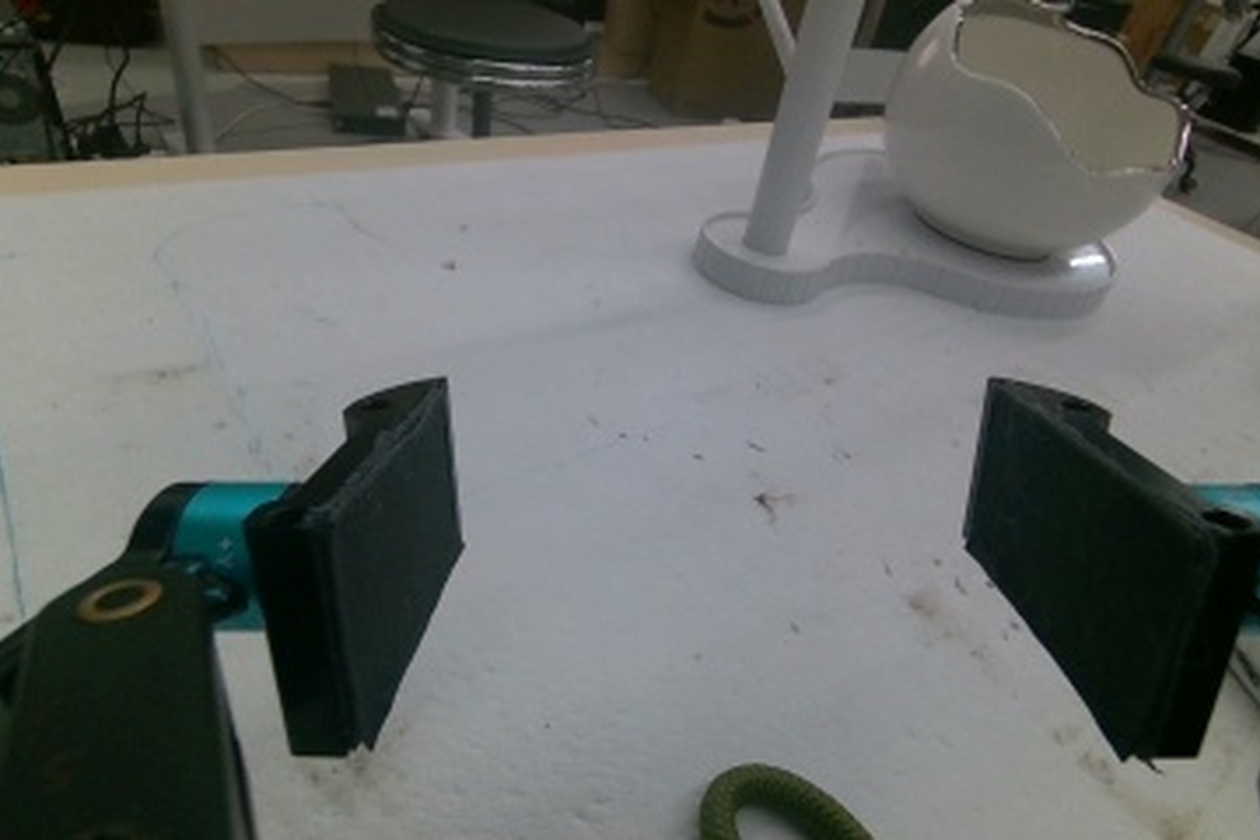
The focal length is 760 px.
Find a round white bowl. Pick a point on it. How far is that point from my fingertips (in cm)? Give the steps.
Where the fingertips would meet: at (712, 470), depth ~ 11.4 cm
Round white bowl: at (1030, 138), depth ~ 31.5 cm
Forward = object depth - fingertip depth = 31.5 - 11.4 = 20.1 cm
Right of the fingertips ~ 15.0 cm
Down from the fingertips ~ -12.5 cm
Straight-line distance = sqrt(forward**2 + right**2 + down**2) = sqrt(20.1**2 + 15.0**2 + (-12.5)**2) = 28.0 cm
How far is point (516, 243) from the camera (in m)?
0.318
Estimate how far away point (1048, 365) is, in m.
0.321
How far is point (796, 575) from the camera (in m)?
0.202
